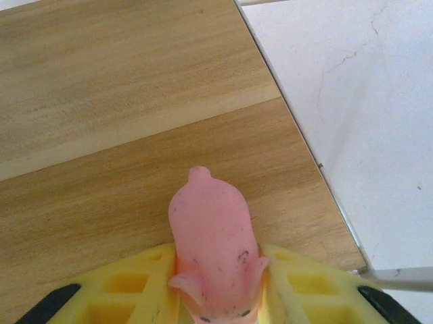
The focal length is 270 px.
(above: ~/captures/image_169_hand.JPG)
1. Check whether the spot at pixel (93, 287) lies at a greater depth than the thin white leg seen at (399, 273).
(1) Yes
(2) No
2
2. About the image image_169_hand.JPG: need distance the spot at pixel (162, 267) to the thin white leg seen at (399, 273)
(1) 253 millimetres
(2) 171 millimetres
1
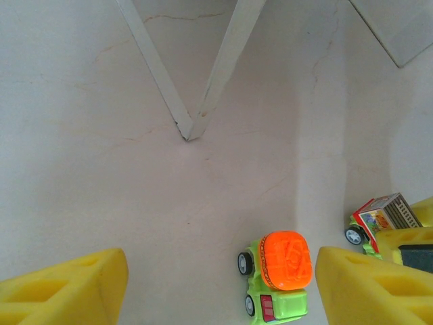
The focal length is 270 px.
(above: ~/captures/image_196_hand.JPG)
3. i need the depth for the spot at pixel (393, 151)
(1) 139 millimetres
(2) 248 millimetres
2
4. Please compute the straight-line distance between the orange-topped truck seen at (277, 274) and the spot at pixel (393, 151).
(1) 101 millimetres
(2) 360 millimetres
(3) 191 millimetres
3
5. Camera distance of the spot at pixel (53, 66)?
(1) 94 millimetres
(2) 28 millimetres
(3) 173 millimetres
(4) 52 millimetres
3
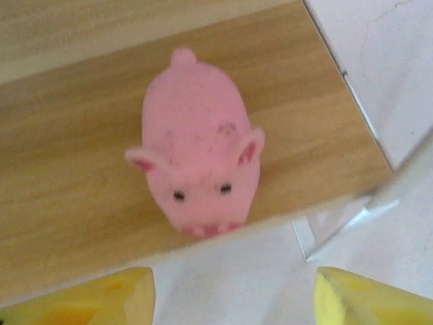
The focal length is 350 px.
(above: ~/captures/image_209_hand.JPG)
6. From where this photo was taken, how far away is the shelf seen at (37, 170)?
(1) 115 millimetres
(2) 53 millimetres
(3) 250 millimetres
1
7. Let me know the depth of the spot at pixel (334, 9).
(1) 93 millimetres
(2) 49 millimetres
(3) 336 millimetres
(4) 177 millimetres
3
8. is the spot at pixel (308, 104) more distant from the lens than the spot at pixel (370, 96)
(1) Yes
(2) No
2
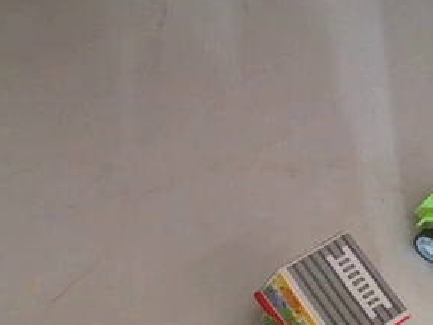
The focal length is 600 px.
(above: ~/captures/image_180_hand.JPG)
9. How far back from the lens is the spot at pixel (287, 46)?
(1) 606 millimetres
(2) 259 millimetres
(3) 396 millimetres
2
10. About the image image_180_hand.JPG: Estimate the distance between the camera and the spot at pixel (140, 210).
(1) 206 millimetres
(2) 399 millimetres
1
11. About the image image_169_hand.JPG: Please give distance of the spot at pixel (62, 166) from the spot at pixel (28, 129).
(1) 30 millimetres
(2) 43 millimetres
1
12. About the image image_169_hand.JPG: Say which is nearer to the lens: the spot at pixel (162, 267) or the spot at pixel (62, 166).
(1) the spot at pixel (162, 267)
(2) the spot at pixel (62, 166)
1
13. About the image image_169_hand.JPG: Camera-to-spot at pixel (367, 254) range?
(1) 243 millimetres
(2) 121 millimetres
1
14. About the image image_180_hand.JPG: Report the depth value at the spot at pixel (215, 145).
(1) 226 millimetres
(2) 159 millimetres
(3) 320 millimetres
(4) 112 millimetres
1
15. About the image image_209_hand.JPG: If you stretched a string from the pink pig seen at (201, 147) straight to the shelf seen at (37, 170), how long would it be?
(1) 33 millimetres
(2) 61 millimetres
2
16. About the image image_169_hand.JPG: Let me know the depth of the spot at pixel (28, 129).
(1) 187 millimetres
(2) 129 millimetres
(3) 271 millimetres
2
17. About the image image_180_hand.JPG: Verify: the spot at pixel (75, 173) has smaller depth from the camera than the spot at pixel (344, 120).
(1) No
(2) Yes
2
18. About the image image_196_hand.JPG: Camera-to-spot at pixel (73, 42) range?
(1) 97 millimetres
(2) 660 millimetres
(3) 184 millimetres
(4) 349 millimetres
3
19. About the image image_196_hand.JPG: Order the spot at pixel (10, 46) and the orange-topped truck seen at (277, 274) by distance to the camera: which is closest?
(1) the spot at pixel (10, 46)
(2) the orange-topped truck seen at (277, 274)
2
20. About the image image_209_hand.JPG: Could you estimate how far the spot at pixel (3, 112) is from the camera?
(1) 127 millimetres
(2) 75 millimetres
1
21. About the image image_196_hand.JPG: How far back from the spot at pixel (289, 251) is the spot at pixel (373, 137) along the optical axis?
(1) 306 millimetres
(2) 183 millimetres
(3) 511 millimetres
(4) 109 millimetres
4
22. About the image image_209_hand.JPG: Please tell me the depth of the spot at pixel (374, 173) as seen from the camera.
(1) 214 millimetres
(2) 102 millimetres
2
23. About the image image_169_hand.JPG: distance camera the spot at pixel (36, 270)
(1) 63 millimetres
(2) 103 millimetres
2
